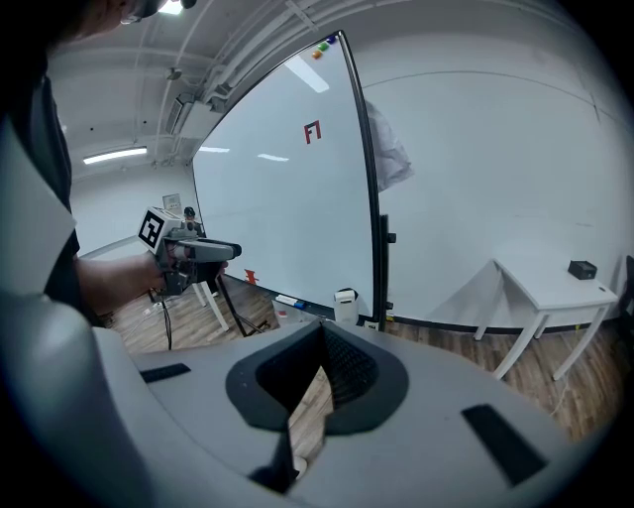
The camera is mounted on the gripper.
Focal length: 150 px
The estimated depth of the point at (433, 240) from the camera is 38.5 in.
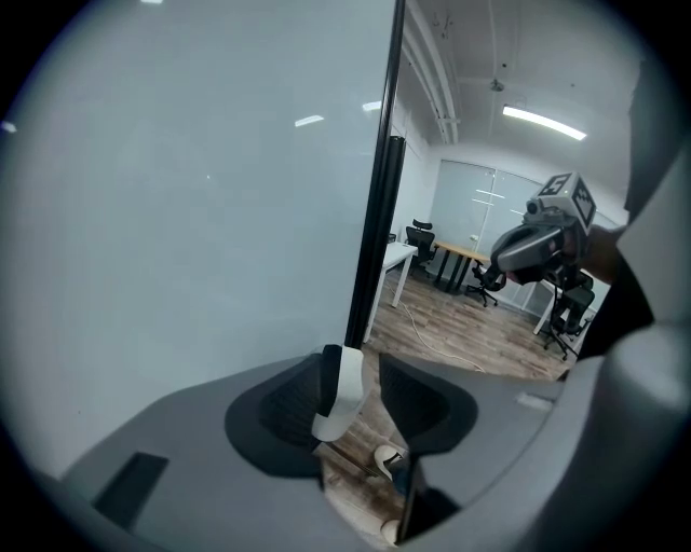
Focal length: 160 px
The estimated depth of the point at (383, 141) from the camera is 5.1 in.
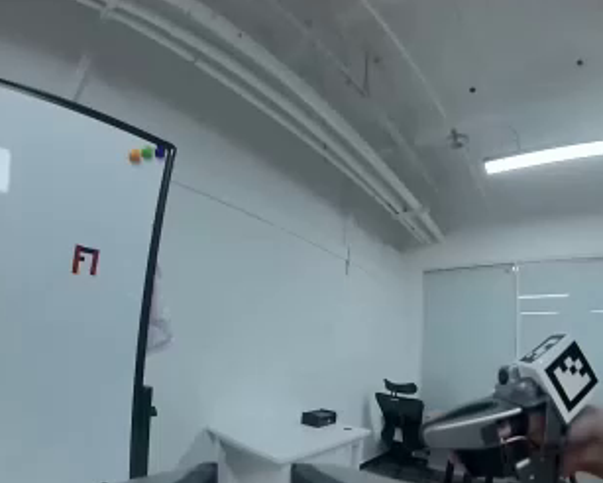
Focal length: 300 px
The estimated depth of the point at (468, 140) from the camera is 90.6 in.
